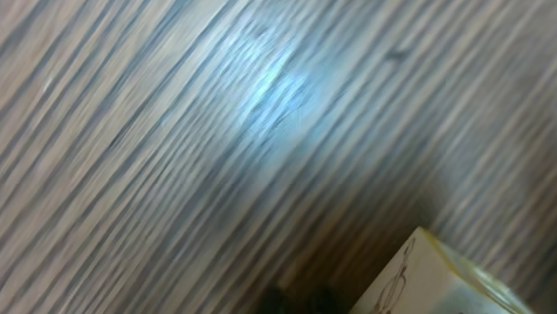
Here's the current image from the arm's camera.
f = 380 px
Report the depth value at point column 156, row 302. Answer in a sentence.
The z-distance from the camera to point column 156, row 302 is 10.2 cm.

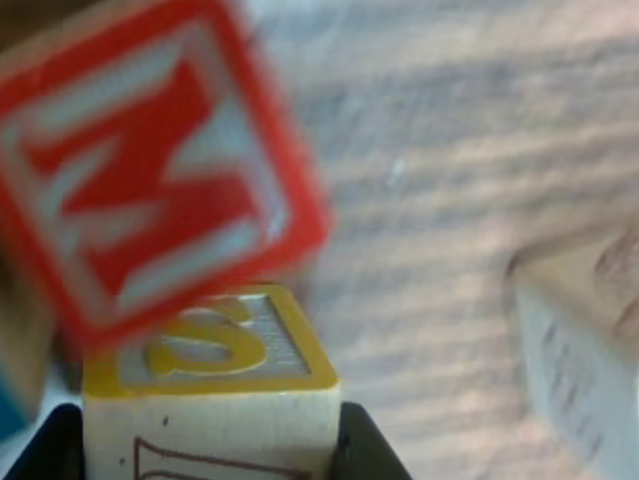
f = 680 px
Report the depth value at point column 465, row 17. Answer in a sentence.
The z-distance from the camera to point column 465, row 17 is 9.9 cm.

